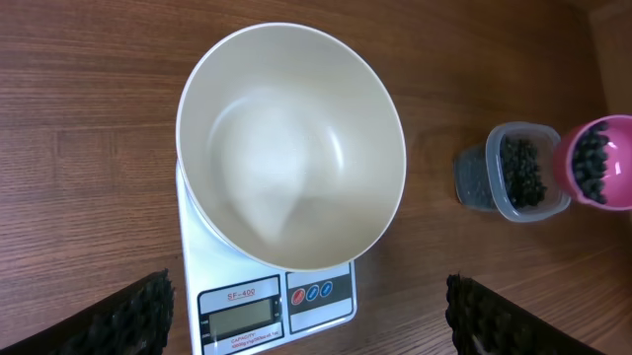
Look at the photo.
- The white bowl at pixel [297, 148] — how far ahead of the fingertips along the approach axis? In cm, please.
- Counting only the direction the gripper points, the white bowl at pixel [297, 148] is ahead of the jaw tips by 19.1 cm.
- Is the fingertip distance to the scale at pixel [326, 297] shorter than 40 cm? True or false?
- true
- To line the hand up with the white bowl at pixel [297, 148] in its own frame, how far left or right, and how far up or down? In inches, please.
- The alignment correction needed for the white bowl at pixel [297, 148] in the end effector's frame is 0.6 in to the left and 1.1 in down.
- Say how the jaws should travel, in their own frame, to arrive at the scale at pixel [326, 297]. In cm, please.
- In the end effector's own frame, reaching the scale at pixel [326, 297] takes a move of 1.0 cm to the right, 15.7 cm down and 14.7 cm forward.
